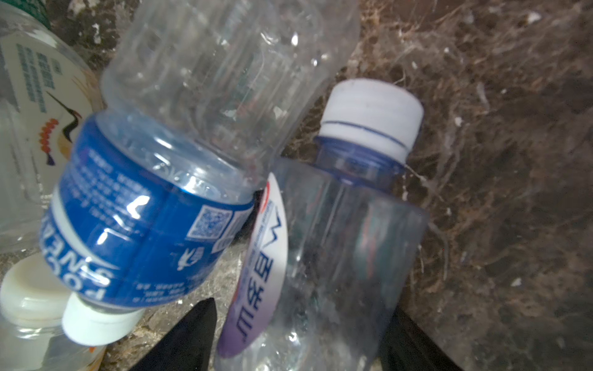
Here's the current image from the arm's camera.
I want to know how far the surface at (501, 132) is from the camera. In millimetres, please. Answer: 89 mm
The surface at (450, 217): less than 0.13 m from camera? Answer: yes
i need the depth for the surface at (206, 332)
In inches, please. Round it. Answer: 3 in
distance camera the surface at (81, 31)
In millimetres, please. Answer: 141 mm
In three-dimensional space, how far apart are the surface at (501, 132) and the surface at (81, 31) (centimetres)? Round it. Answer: 25 cm
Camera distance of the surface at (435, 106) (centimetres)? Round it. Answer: 9 cm
